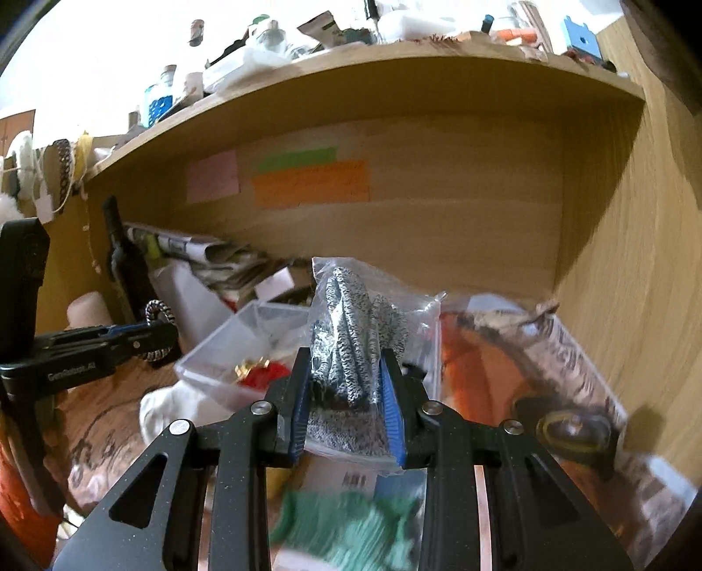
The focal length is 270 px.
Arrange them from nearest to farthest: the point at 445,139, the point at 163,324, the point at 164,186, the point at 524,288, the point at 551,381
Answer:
the point at 163,324 → the point at 551,381 → the point at 445,139 → the point at 524,288 → the point at 164,186

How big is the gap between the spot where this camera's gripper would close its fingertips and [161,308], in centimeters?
16.3

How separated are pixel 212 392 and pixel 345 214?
0.319 meters

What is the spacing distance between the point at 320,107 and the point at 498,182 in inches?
10.56

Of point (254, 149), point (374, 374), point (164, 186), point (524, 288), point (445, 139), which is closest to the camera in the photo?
point (374, 374)

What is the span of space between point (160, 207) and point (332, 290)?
1.922ft

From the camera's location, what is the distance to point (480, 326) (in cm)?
41.8

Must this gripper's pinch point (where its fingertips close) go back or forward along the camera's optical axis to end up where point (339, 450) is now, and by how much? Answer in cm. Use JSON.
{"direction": "back", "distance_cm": 1.9}

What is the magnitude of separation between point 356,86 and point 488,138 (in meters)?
0.225

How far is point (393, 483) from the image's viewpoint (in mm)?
188

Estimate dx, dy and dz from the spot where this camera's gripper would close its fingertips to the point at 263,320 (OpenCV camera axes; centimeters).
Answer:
(-11.7, 0.6, 25.1)

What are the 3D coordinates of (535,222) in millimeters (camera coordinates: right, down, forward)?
(295, -106, 331)

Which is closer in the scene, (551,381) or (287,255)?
(551,381)

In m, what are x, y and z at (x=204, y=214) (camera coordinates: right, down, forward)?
(-0.287, -0.159, 0.489)

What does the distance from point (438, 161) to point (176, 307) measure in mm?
462

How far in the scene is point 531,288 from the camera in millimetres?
374

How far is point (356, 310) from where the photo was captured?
122mm

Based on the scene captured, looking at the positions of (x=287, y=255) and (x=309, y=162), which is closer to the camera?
(x=309, y=162)

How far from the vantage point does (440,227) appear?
385 mm

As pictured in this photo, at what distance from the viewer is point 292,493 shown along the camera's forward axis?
0.559 ft

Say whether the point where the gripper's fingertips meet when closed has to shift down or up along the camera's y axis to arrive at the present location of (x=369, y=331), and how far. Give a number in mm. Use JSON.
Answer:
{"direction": "up", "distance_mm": 19}

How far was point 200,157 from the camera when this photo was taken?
1.408 feet

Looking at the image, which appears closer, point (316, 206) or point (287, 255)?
point (316, 206)

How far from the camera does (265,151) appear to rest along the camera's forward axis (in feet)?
1.334

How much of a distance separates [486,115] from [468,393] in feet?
1.233

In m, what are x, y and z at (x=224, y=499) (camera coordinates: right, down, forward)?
(-0.026, 0.046, 0.043)

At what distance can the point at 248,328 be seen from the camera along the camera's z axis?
0.358 metres
